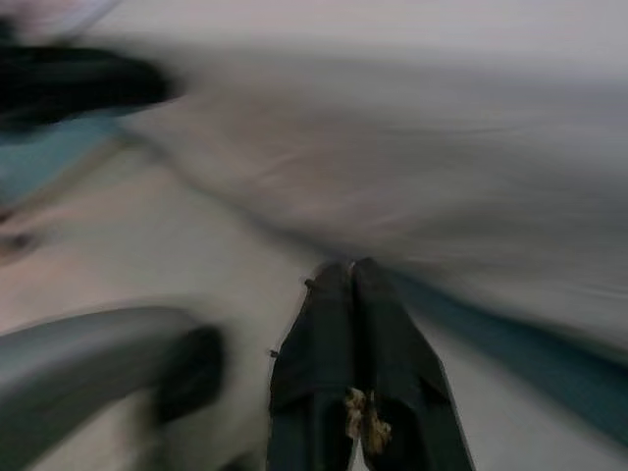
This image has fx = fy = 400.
1. How far away from the viewer does point <91, 342> sit? Round it.
Close to 30 cm.
2. Point <48, 380>: less than 60 cm from camera? (yes/no)
Yes
3. distance from camera to point <330, 305>? Round it.
That's 8 cm.
